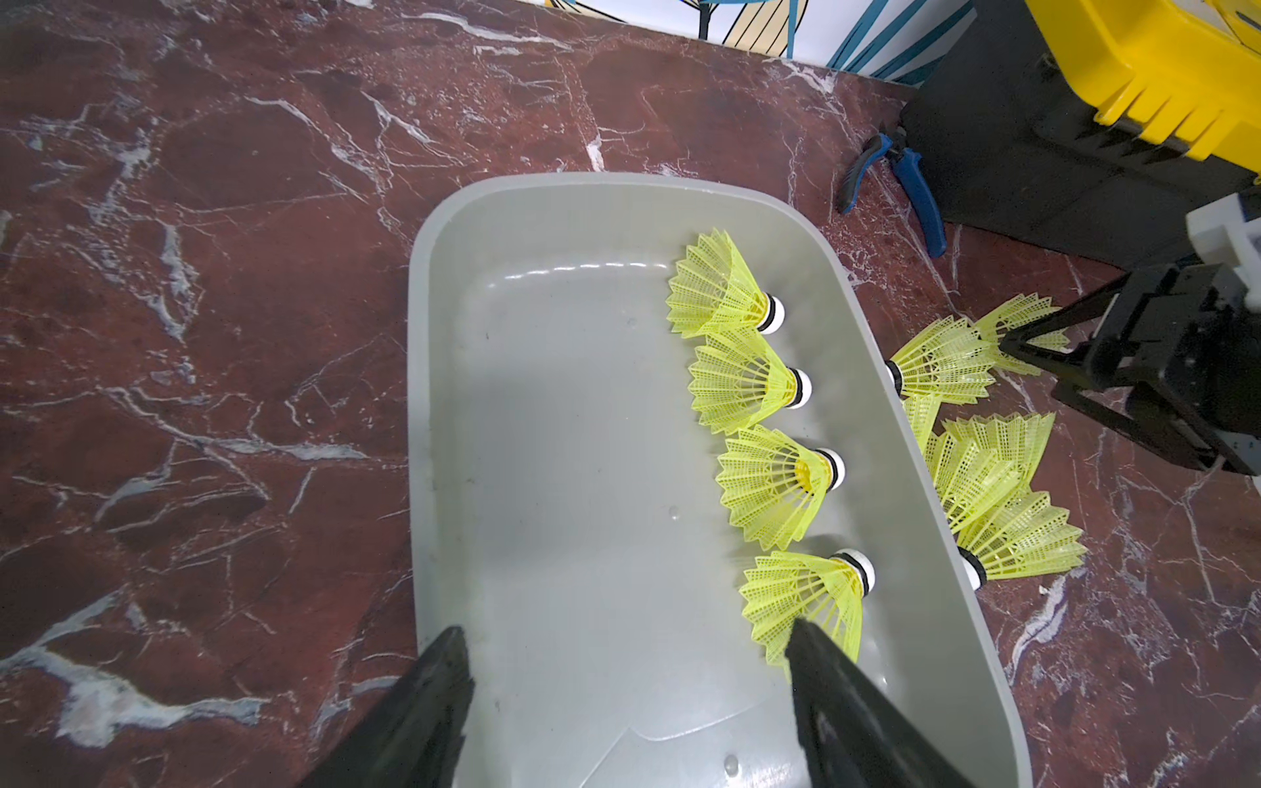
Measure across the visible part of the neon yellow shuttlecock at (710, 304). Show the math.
Real size: about 6.0 cm
Edges: (675, 332), (750, 273)
Apparent size = sqrt((750 - 675)^2 + (332 - 273)^2) = 95 px
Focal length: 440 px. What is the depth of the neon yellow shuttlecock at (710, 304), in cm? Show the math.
Depth = focal length * real size / apparent size = 440 * 6.0 / 95 = 27.8 cm
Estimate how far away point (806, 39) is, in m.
0.49
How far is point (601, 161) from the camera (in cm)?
34.5
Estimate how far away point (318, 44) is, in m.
0.31
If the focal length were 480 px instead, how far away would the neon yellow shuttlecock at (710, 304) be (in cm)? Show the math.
Depth = focal length * real size / apparent size = 480 * 6.0 / 95 = 30.3 cm
